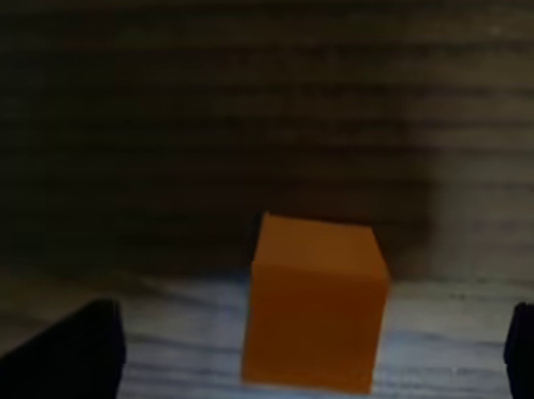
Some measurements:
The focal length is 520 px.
How far forward of the tool tip is the orange cube, along the tool axis (inches)? Number only. -> 0.2
